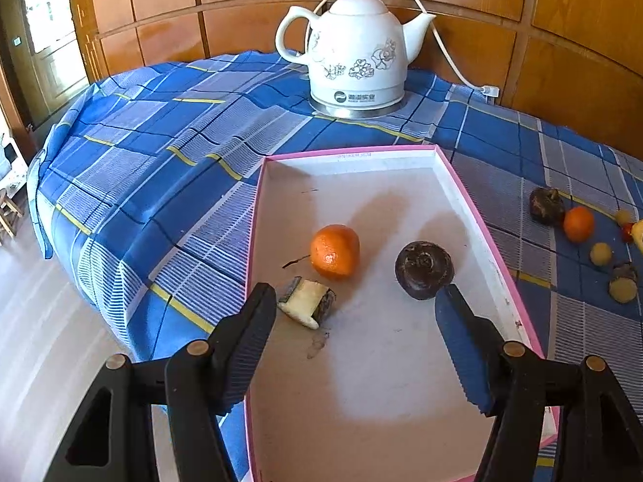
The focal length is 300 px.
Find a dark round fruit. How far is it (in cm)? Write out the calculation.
Position in the image: (423, 265)
Edges: (401, 285), (445, 250)
Size in pixels = sqrt((445 - 401)^2 + (285 - 250)^2) = 56 px
Actual size ≈ 4.2 cm
Depth = focal length * actual size / size in pixels = 300 * 4.2 / 56 = 22.5 cm
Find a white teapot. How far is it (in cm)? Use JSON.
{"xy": [358, 55], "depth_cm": 35.7}
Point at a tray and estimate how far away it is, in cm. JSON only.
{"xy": [358, 409], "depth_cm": 16.2}
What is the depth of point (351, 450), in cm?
14.2
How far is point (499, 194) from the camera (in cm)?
31.3
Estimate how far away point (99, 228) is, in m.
0.247
